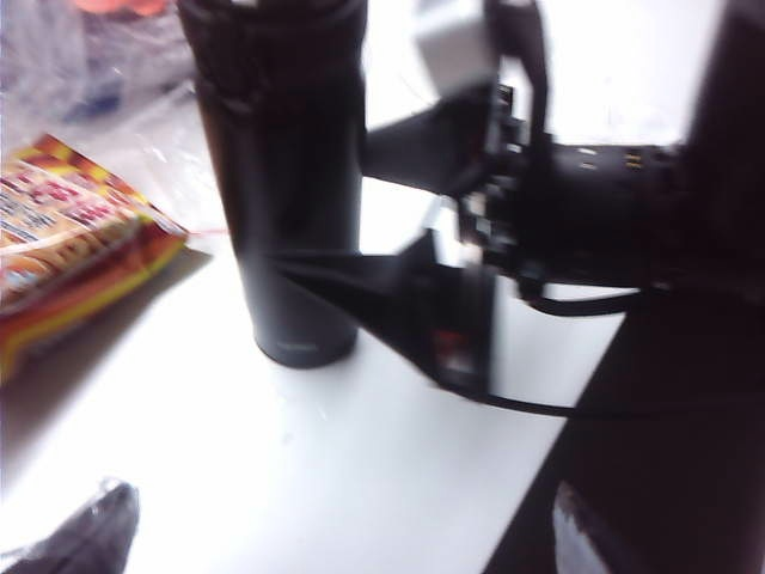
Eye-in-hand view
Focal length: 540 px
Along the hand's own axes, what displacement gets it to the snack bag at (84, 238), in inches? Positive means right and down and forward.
-6.4, 1.6, 8.2
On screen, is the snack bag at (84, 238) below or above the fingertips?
Above.
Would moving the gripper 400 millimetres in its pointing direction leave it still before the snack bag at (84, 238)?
No.
